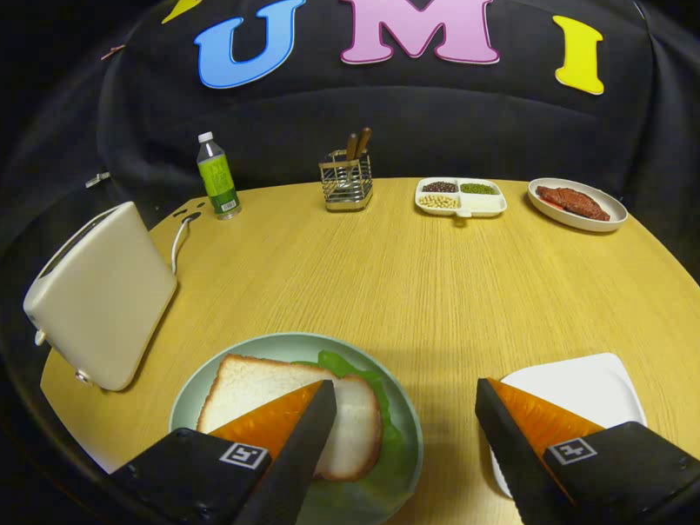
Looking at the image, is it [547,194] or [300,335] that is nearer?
[300,335]

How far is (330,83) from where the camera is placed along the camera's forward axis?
52.1cm

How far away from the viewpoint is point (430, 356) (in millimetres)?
219

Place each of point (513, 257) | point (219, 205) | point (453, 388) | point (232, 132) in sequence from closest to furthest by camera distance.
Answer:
point (453, 388)
point (513, 257)
point (219, 205)
point (232, 132)

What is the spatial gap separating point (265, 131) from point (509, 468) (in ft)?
2.539

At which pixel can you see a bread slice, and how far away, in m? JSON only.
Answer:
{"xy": [253, 385], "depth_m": 0.180}

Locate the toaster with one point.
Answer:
(102, 294)

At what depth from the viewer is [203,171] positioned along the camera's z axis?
0.509 metres

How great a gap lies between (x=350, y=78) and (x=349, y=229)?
41.4cm

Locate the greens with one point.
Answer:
(382,401)

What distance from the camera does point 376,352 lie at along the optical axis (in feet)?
0.769

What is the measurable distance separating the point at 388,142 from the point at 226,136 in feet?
1.414

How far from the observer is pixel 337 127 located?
1.936ft

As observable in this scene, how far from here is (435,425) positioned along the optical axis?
169 mm

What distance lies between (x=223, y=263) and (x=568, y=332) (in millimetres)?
447

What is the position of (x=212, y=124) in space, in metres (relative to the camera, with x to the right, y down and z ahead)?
(-0.398, -0.424, 0.624)

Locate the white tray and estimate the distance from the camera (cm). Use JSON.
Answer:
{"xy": [592, 385], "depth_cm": 14.3}

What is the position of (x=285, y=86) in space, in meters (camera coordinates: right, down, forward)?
(-0.179, -0.470, 0.537)

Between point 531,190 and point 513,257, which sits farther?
point 531,190

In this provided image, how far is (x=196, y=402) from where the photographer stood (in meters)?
0.177

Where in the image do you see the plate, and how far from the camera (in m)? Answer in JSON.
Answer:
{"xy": [401, 437], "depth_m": 0.152}

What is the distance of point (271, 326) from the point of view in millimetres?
282
